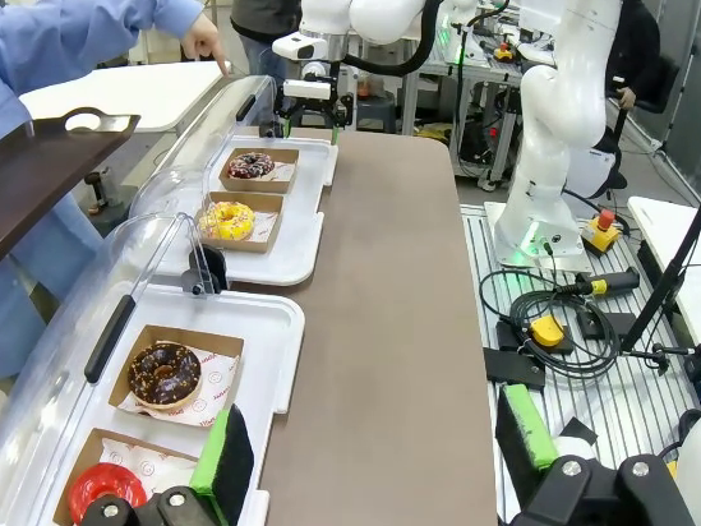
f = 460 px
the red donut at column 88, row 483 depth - 392 millimeters
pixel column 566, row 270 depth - 952 millimeters
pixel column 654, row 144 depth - 3116 millimeters
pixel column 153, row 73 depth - 1472 millimeters
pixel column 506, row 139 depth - 2315 millimeters
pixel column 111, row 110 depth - 1218 millimeters
